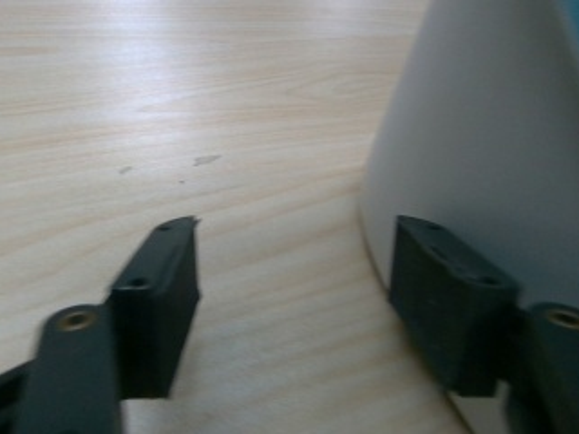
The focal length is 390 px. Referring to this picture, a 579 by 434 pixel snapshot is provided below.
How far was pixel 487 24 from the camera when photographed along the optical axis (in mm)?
80

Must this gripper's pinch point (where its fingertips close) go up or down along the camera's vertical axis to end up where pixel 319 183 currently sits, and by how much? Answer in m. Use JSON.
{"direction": "up", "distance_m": 0.022}

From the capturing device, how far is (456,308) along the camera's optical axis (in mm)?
75

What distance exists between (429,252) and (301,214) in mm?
82

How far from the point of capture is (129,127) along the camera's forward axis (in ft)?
0.571

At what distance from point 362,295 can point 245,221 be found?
2.06 inches

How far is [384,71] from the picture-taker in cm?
23.7

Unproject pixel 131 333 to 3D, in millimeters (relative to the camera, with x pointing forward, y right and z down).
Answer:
(71, -29, 22)

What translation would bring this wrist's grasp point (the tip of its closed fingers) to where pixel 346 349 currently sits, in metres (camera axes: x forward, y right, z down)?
(0.017, 0.016, 0.036)

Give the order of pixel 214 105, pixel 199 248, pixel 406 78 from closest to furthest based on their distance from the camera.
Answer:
pixel 406 78
pixel 199 248
pixel 214 105

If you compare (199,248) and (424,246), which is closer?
(424,246)

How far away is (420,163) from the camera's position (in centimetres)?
10.4

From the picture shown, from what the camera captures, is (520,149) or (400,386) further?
(400,386)

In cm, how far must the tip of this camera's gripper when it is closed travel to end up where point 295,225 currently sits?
4.4

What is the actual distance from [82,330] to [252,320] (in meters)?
0.072

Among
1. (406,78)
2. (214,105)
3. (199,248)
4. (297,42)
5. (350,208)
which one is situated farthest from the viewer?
(297,42)

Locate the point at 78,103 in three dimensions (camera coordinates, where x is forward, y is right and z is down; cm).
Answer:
(17.7, -9.9, -5.3)

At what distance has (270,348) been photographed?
0.126 meters

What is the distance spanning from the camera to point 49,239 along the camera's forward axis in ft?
0.440

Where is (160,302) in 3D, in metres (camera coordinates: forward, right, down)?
(0.070, -0.024, 0.016)

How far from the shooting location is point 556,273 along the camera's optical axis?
0.077m

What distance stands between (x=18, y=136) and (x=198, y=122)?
77 millimetres

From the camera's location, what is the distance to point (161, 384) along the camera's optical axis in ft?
0.240

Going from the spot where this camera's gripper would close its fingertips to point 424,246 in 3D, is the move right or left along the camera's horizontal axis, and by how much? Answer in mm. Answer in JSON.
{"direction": "right", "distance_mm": 26}

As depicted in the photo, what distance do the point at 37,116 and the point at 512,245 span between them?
0.613 feet

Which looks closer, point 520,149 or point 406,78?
point 520,149

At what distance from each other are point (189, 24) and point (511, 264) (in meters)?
0.224
